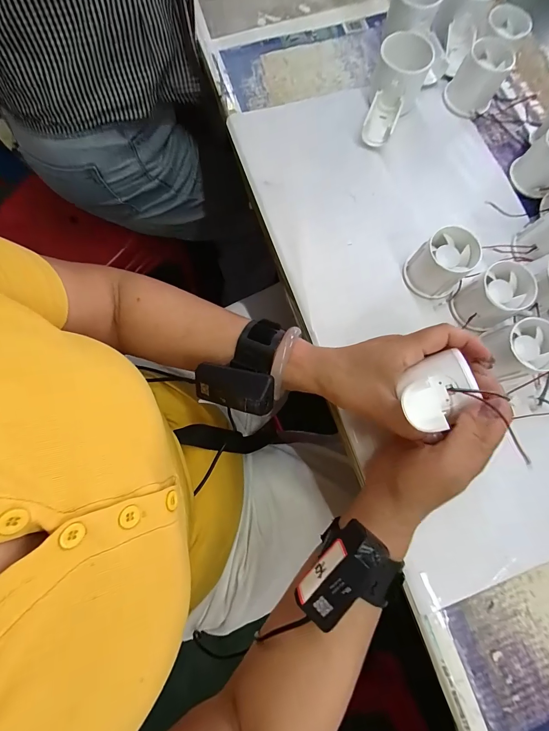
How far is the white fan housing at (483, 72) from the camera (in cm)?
39.1
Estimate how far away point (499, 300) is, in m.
0.303
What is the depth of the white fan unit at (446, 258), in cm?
33.3
